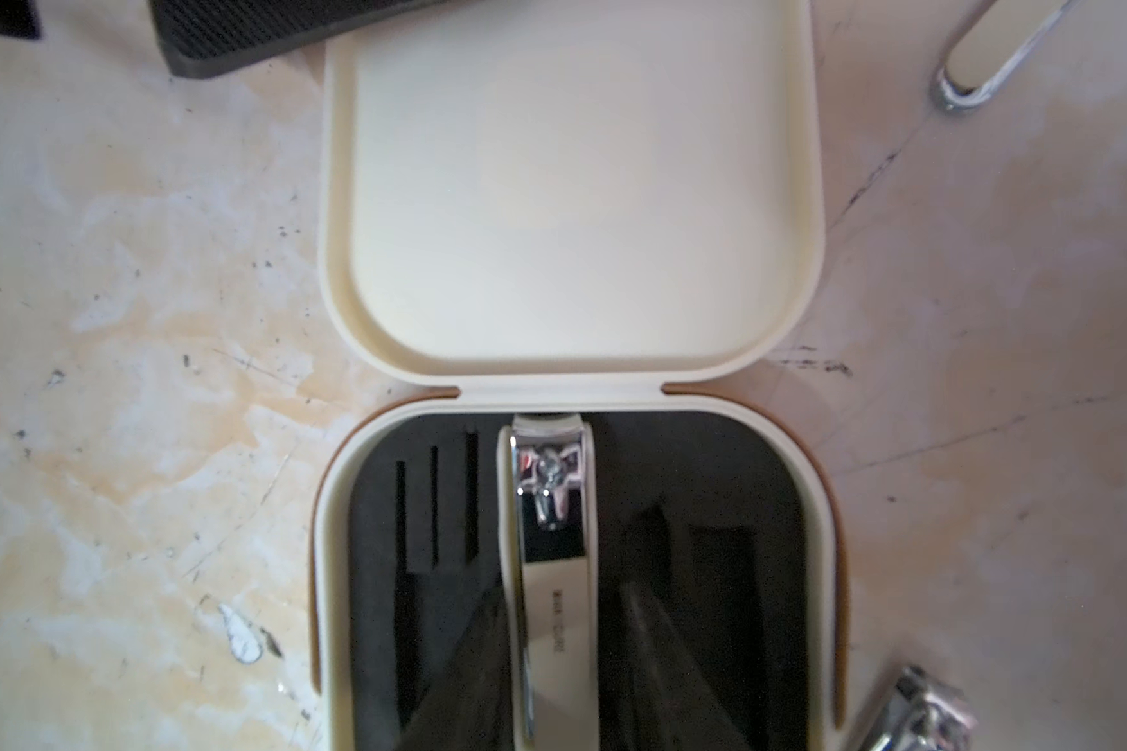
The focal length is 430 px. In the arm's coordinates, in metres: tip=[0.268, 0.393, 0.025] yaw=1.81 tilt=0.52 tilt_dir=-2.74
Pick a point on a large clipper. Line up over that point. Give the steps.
Large clipper: pixel (553, 635)
Where the gripper would land: (561, 627)
Offset right in the image ~ -0.001 m
Offset up in the image ~ -0.001 m
Image right, in the arm's axes = (cos(yaw), sin(yaw)) = (cos(1.81), sin(1.81)) = (-0.237, 0.972)
Image up, in the arm's axes = (-sin(yaw), cos(yaw)) = (-0.972, -0.237)
Move = offset right * image right + offset up * image up = -0.001 * (-0.237, 0.972) + (-0.001) * (-0.972, -0.237) = (0.001, -0.001) m
Goal = tip + move = (0.268, 0.393) + (0.001, -0.001) = (0.269, 0.392) m
Length of the move = sqrt(0.001**2 + (-0.001)**2) = 0.001 m
Lined up to begin with (within 0.02 m)? 0.001 < 0.02, so yes
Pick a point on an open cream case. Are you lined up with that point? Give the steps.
Open cream case: pixel (336, 535)
Where the gripper would land: (561, 627)
Offset right in the image ~ -0.055 m
Offset up in the image ~ 0.015 m
Image right, in the arm's axes = (cos(yaw), sin(yaw)) = (cos(1.81), sin(1.81)) = (-0.237, 0.972)
Image up, in the arm's axes = (-sin(yaw), cos(yaw)) = (-0.972, -0.237)
Move = offset right * image right + offset up * image up = -0.055 * (-0.237, 0.972) + 0.015 * (-0.972, -0.237) = (-0.002, -0.057) m
Goal = tip + move = (0.268, 0.393) + (-0.002, -0.057) = (0.266, 0.336) m
Length of the move = sqrt((-0.002)**2 + (-0.057)**2) = 0.057 m
Lined up (within 0.02 m)? 0.057 >= 0.02, so no
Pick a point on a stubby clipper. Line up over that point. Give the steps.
Stubby clipper: pixel (910, 728)
Where the gripper would land: (561, 627)
Offset right in the image ~ 0.076 m
Offset up in the image ~ -0.019 m
Image right, in the arm's axes = (cos(yaw), sin(yaw)) = (cos(1.81), sin(1.81)) = (-0.237, 0.972)
Image up, in the arm's axes = (-sin(yaw), cos(yaw)) = (-0.972, -0.237)
Move = offset right * image right + offset up * image up = 0.076 * (-0.237, 0.972) + (-0.019) * (-0.972, -0.237) = (0.000, 0.078) m
Goal = tip + move = (0.268, 0.393) + (0.000, 0.078) = (0.268, 0.471) m
Length of the move = sqrt(0.000**2 + 0.078**2) = 0.078 m
Lined up to begin with (within 0.02 m)? 0.078 >= 0.02, so no
